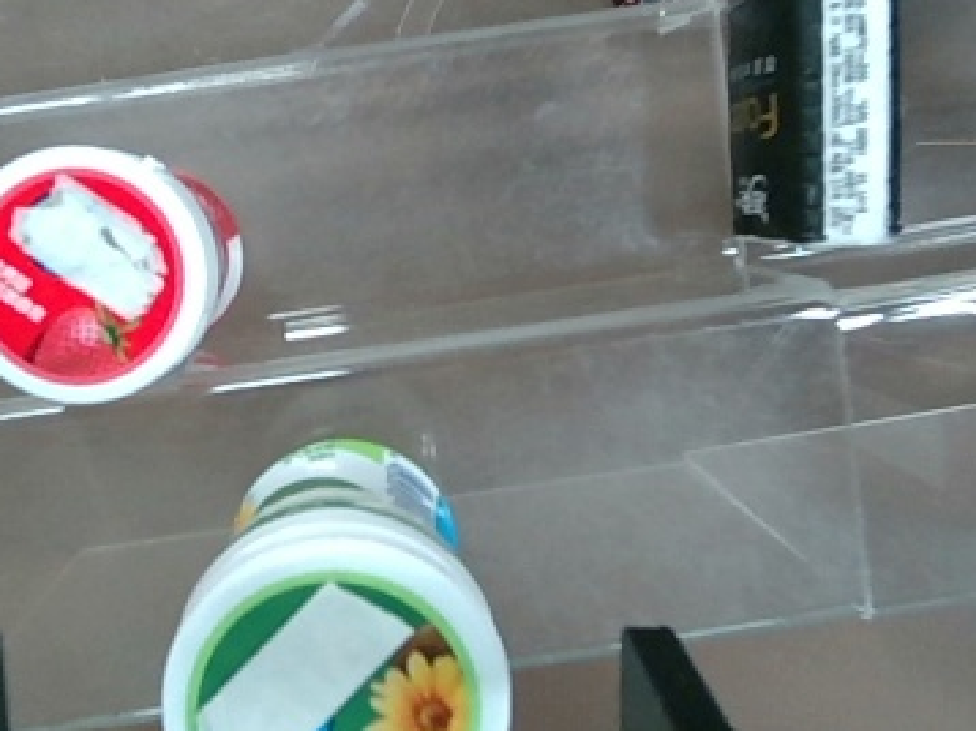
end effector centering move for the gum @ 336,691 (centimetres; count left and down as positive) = (-0.3, 1.0)
